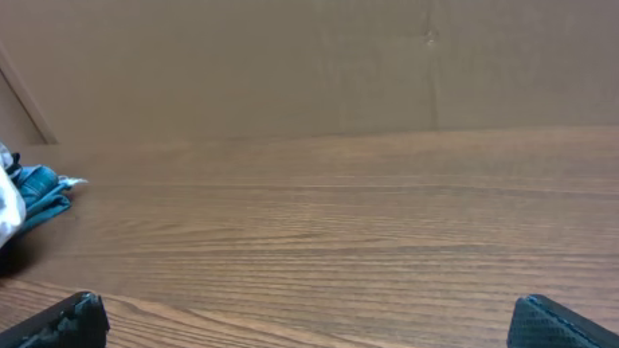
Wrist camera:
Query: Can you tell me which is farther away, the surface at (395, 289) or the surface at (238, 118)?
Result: The surface at (238, 118)
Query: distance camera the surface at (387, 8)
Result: Roughly 0.555 m
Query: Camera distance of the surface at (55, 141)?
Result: Roughly 0.960 m
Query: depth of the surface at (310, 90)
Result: Roughly 0.657 m
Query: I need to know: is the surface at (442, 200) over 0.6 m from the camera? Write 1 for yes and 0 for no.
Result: 0
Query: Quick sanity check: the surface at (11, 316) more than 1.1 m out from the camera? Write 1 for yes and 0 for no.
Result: 0
